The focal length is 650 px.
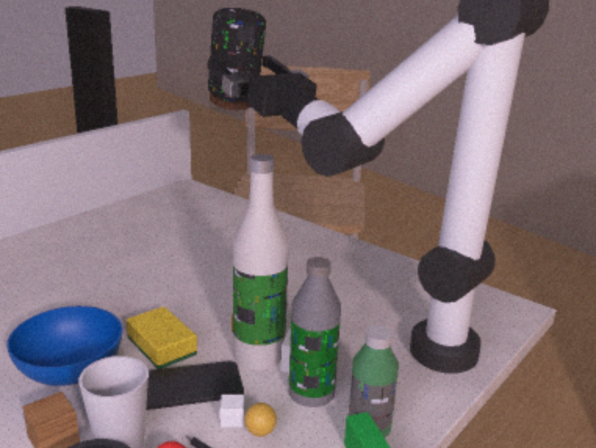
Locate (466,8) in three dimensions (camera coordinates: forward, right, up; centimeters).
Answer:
(74.8, 19.6, 25.0)

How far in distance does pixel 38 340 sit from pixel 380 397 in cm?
49.0

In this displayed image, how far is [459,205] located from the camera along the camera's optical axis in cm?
84.5

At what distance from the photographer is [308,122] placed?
0.868 meters

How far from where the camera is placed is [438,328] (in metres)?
0.925

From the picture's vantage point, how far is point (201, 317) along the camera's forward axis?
40.81 inches

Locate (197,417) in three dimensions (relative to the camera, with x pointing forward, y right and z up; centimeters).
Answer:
(82.4, -12.7, -24.4)

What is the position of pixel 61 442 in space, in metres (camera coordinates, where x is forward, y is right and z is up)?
(0.759, -0.275, -0.254)

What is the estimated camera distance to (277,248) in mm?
851

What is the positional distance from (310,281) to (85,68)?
1.497m

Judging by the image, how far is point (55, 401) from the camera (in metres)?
0.771

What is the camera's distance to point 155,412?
0.829 metres

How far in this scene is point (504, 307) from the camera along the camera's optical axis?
1.099 m

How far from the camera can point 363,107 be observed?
813mm
